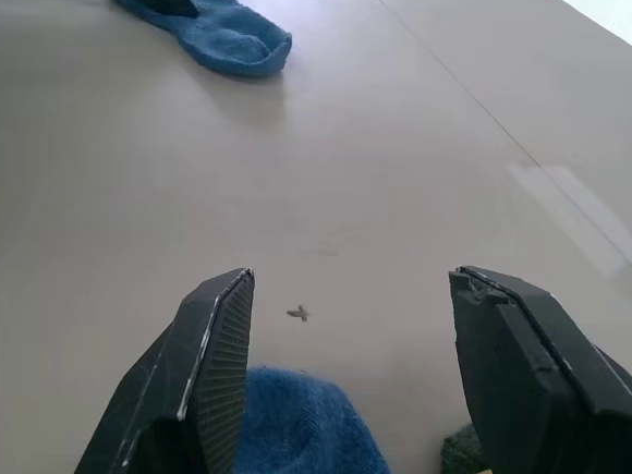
### Is the spot at pixel (422, 454) nearer to the camera than the spot at pixel (580, 259), or the other way round?
spot at pixel (422, 454)

### I'm wondering how far the spot at pixel (319, 240) is from the spot at pixel (290, 204). (in mm) Just the number.
27

### whats closer to the camera the spot at pixel (219, 38) or the spot at pixel (290, 204)
spot at pixel (290, 204)

### Checking: how far is the spot at pixel (269, 85) from the spot at pixel (219, 38)? (in mm) Just the number.
51

### Tell me the distance from the camera to the spot at pixel (319, 240). (in mm) Just the number.
209

### From the camera, how far is the spot at pixel (269, 85)? (in mm) Just the number.
302

### From the spot at pixel (422, 454), how far is the spot at pixel (580, 259)? (in mm) Just the number.
173

